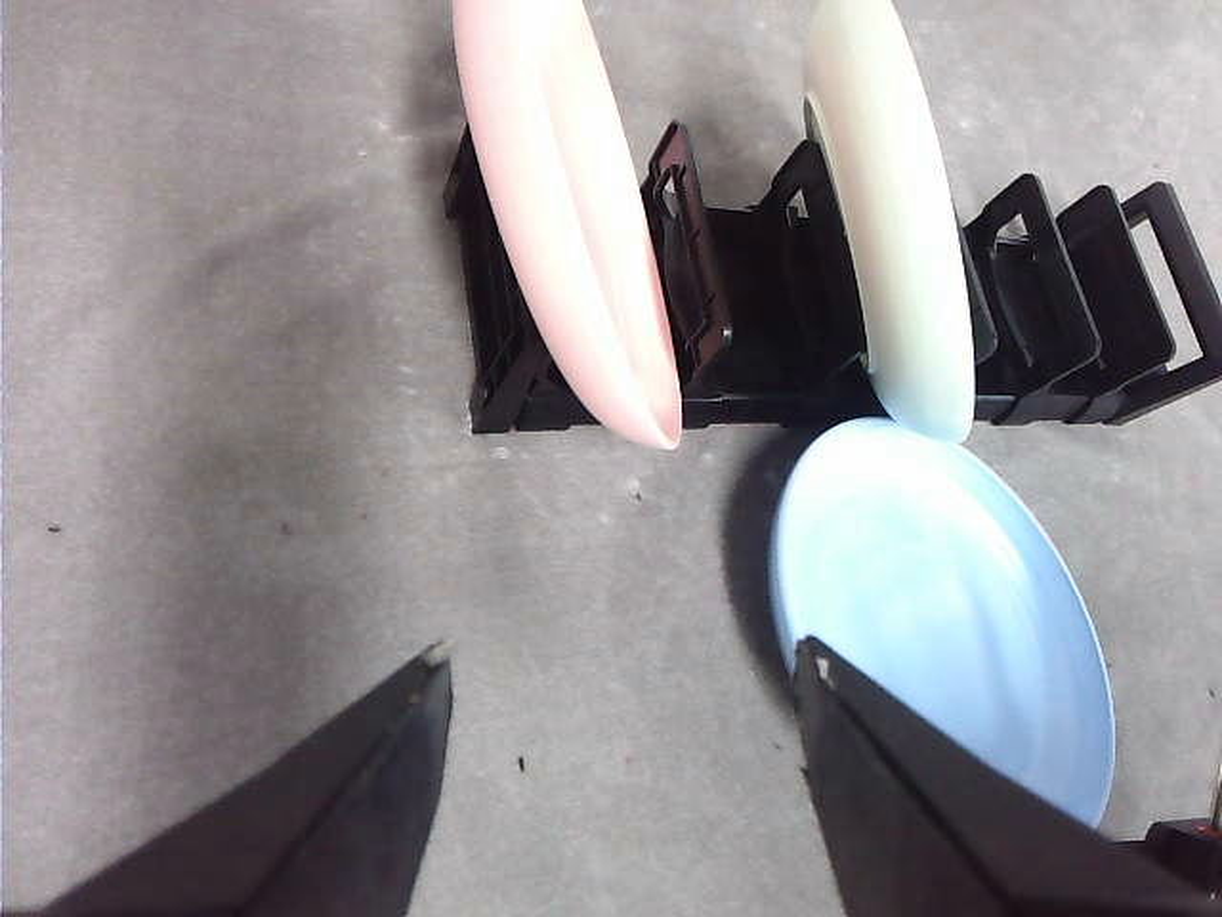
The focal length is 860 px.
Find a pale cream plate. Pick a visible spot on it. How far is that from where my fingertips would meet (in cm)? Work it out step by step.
Where the fingertips would meet: pixel (632, 668), depth ≈ 12.3 cm
Pale cream plate: pixel (888, 213), depth ≈ 29.2 cm
Ahead = object depth - fingertip depth = 29.2 - 12.3 = 16.9 cm
Right of the fingertips ≈ 8.7 cm
Down from the fingertips ≈ -11.3 cm
Straight-line distance = √(ahead² + right² + down²) = √(16.9² + 8.7² + (-11.3)²) = 22.1 cm
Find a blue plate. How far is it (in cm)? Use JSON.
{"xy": [955, 595], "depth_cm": 42.9}
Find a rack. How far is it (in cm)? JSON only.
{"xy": [764, 316], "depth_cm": 42.4}
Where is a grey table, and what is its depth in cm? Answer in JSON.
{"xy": [231, 383], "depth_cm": 33.5}
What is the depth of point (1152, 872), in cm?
7.0
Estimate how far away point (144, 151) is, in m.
0.356
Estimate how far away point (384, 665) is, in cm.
31.9
